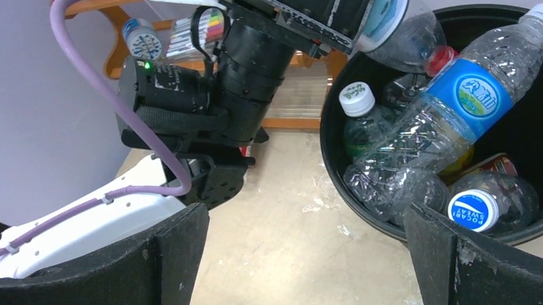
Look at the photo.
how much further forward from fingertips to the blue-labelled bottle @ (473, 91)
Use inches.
5.0 inches
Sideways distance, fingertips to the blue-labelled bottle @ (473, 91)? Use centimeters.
13.0 centimeters right
